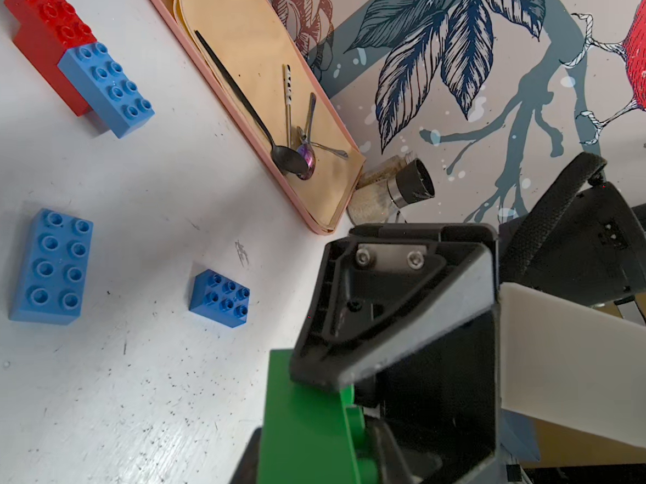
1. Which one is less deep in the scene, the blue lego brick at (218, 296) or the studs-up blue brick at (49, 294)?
Should be the studs-up blue brick.
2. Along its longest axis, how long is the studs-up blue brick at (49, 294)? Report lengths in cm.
About 6.6 cm.
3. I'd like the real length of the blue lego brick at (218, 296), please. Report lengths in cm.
5.0 cm, roughly.
